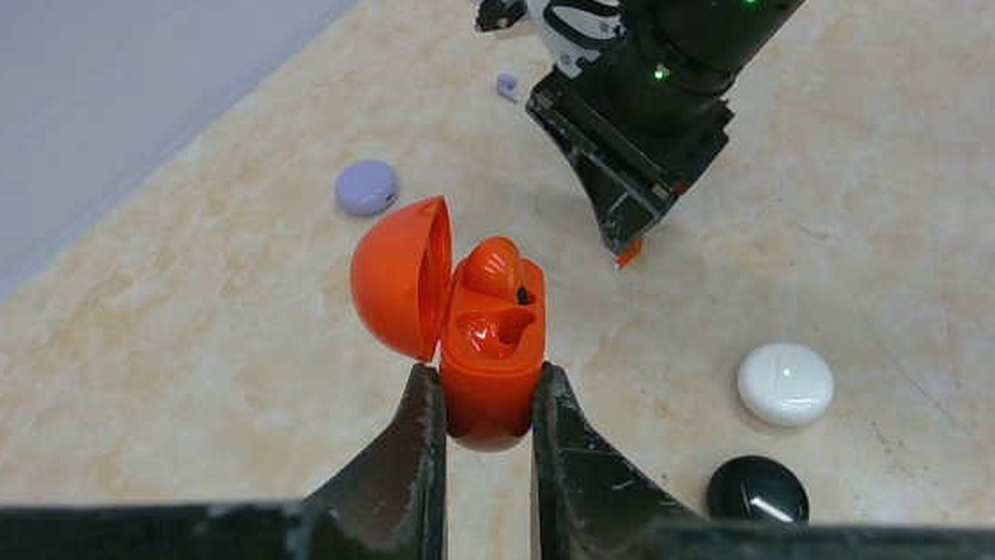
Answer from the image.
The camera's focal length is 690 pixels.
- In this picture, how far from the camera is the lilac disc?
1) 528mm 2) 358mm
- 1)
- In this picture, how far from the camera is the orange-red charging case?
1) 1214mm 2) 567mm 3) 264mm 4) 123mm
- 4)
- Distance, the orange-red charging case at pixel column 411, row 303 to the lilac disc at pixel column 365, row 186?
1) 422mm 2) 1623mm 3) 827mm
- 1)
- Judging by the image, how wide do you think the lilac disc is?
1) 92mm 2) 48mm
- 2)
